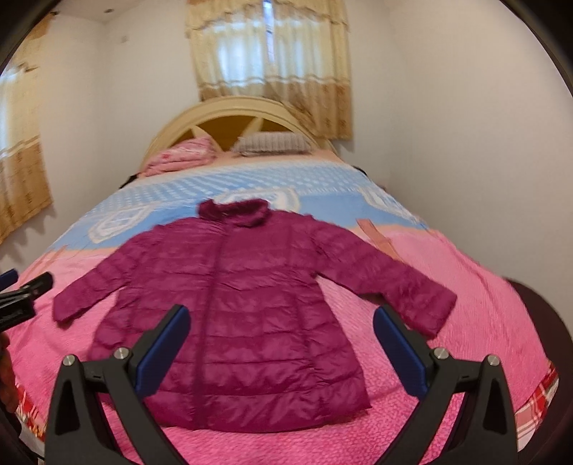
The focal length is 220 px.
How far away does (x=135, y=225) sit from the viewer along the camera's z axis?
25.97 inches

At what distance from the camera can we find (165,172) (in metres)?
1.34

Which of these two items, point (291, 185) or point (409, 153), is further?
point (409, 153)

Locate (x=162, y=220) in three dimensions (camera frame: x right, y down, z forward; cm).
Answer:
(-40.1, -8.2, 66.8)

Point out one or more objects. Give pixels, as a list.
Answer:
- dark rounded footboard (544,321)

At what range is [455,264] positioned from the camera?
1.360ft

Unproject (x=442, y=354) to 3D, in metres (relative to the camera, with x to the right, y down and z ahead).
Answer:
(0.066, 0.045, 0.062)

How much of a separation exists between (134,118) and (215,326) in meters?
2.38

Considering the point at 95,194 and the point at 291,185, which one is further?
the point at 95,194

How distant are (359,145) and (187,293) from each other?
2.03 m

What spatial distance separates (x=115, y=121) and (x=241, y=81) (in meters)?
1.44

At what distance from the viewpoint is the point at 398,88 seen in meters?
1.40

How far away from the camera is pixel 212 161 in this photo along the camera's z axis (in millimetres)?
1429

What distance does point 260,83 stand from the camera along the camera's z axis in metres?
1.55

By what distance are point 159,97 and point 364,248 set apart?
88.61 inches

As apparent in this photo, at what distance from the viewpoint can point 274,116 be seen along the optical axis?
66.35 inches

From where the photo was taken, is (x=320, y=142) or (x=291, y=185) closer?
(x=291, y=185)

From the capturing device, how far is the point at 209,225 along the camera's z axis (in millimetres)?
558
